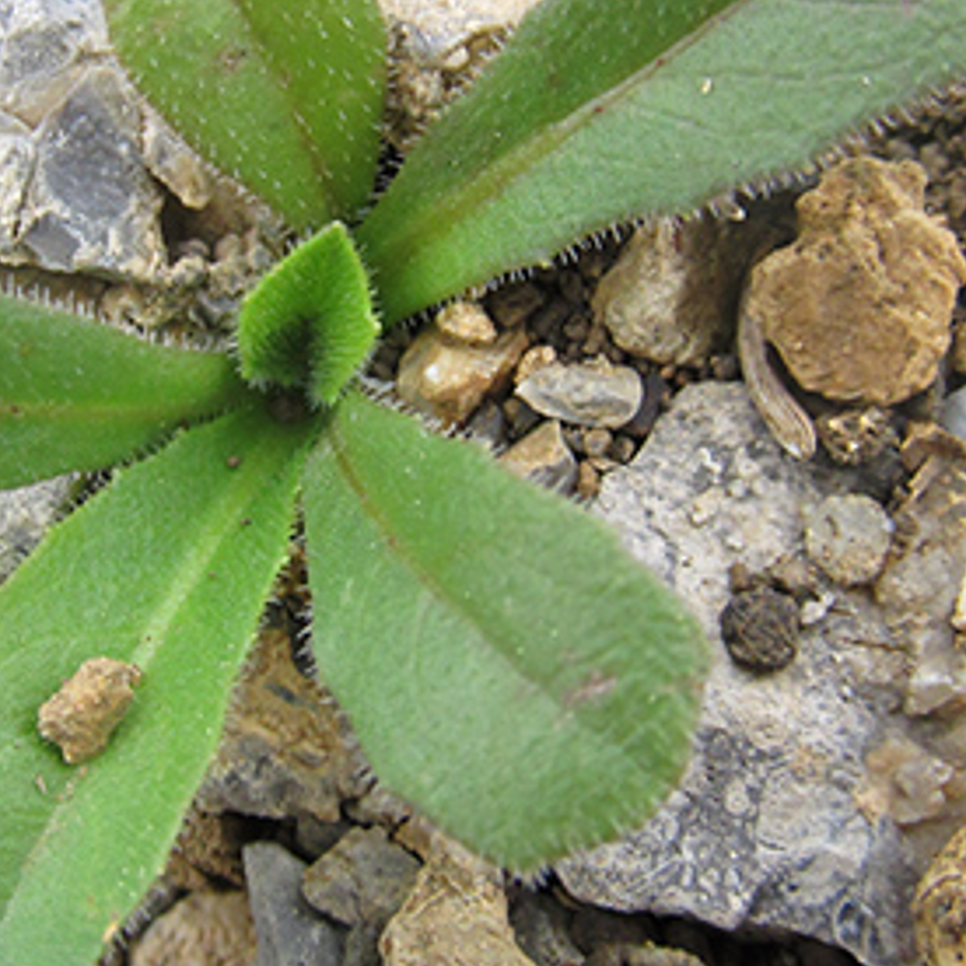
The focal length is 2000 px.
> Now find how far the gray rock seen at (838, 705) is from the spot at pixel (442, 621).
about 2.6 cm
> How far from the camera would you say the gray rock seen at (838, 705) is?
about 11.9 cm
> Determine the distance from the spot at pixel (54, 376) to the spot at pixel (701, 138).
about 4.2 cm
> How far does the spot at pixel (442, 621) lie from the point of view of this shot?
about 11.0 cm
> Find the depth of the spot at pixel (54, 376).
about 12.3 cm
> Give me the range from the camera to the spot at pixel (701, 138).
about 11.8 cm
